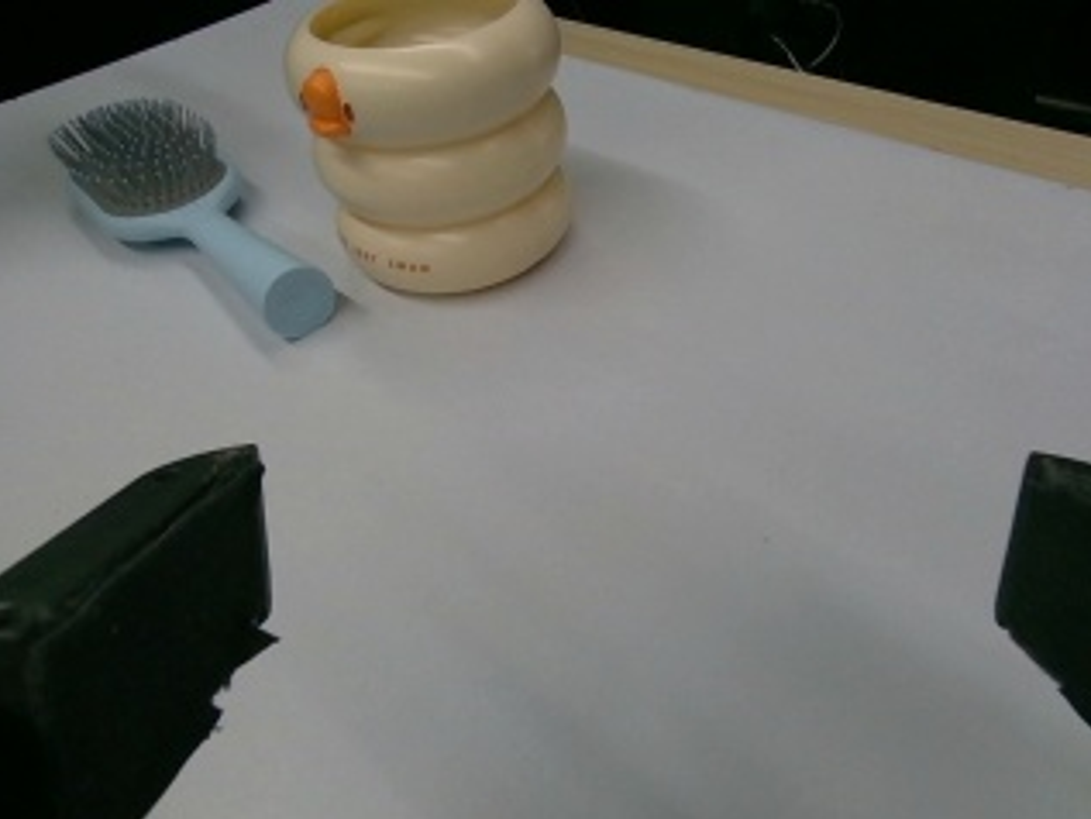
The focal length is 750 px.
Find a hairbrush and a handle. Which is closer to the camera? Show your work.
Hairbrush: pixel (153, 184), depth ~ 35.5 cm
Handle: pixel (287, 287), depth ~ 29.3 cm
Compare the depths: 29.3 < 35.5
Closer: handle
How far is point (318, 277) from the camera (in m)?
0.30
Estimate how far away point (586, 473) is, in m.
0.24
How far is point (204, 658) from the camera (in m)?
0.07
